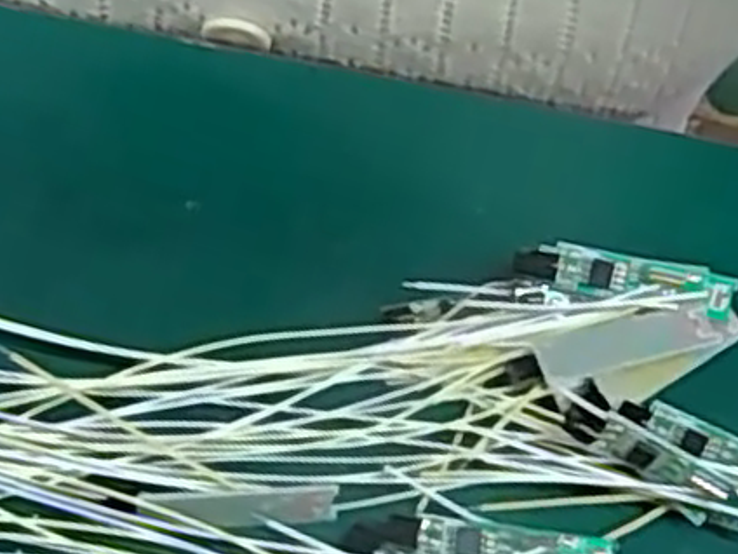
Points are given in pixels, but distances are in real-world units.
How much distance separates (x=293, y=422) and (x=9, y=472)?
47 mm

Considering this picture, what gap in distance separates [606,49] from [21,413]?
0.14m

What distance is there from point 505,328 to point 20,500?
87 mm

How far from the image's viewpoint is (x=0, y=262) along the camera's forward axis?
0.21m

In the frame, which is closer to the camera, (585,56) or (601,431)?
(601,431)

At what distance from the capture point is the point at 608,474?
0.644 feet

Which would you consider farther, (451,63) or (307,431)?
(451,63)

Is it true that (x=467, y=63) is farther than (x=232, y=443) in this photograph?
Yes

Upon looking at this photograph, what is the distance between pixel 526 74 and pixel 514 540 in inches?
4.15

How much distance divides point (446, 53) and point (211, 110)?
2.01 inches

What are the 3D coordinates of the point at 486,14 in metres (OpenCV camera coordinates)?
(0.024, -0.053, 0.238)

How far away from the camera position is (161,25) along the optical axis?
25.0 centimetres

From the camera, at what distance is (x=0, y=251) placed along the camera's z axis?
209mm

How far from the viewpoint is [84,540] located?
180 millimetres

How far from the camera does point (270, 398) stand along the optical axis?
0.19m

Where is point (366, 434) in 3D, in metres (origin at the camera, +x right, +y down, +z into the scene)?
(0.000, 0.026, 0.195)

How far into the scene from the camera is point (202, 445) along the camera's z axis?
190 mm

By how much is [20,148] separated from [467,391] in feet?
0.32

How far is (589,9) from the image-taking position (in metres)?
0.24

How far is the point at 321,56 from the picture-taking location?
0.25 m

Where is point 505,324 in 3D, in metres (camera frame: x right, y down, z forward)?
(0.024, 0.008, 0.207)
